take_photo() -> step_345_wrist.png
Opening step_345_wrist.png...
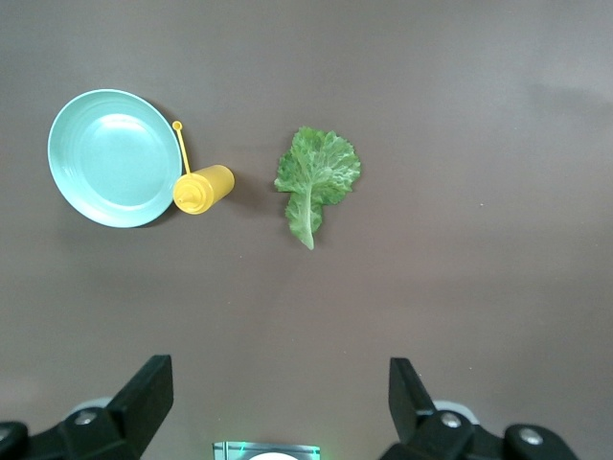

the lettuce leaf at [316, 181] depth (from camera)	54cm
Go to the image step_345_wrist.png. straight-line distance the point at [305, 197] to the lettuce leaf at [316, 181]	3cm
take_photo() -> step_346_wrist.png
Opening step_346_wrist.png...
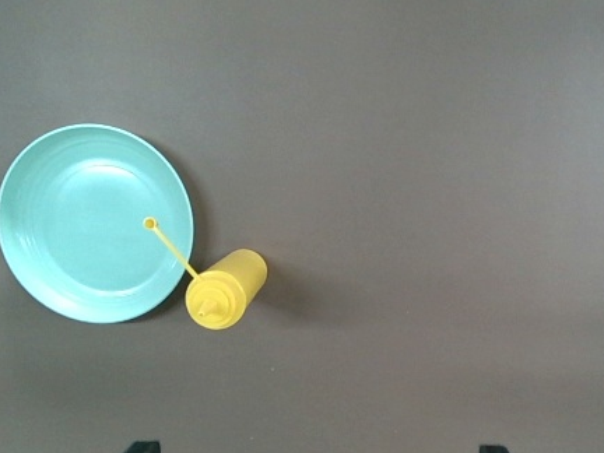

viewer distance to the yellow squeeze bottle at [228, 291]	42cm
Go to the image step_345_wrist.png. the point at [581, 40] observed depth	50cm
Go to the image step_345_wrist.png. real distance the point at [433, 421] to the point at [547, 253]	58cm
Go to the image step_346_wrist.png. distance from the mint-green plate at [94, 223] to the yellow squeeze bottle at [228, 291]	23cm
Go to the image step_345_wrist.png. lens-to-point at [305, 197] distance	54cm
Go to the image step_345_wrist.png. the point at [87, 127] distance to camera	54cm
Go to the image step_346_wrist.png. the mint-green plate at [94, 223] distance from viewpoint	58cm
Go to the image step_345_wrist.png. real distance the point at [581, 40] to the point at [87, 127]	71cm
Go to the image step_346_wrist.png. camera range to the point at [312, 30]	55cm
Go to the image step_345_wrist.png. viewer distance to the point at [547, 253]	57cm
